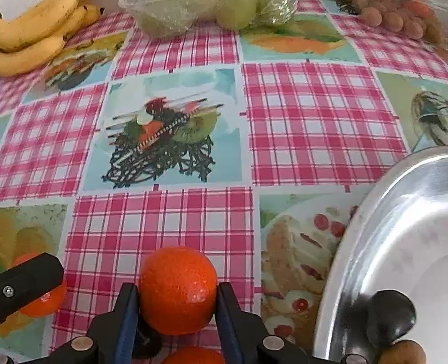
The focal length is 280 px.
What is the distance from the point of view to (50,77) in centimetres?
27.4

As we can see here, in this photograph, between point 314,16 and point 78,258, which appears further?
point 314,16

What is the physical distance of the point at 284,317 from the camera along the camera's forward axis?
0.13 m

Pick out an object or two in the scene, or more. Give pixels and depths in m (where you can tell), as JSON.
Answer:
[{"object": "worktop", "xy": [312, 123], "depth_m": 0.195}, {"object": "shiny metal bowl", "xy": [423, 196]}]

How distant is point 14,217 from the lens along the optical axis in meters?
0.18

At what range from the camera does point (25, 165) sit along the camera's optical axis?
20.7 cm

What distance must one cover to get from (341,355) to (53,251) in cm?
18.7

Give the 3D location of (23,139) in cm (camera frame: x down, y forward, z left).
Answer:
(-4.8, 22.5, 19.4)

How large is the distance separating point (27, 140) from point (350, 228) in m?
0.27

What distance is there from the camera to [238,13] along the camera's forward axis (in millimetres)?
244

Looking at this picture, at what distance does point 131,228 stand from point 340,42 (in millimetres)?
261

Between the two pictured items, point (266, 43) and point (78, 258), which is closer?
point (78, 258)

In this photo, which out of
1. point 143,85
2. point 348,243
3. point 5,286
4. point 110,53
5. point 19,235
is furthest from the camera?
point 110,53

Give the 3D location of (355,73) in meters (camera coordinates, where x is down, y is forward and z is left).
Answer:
(-0.098, 0.221, -0.120)

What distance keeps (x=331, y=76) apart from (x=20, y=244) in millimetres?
284

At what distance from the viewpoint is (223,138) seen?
0.20m

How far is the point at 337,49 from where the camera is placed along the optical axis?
0.24 metres

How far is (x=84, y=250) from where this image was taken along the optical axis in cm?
15.9
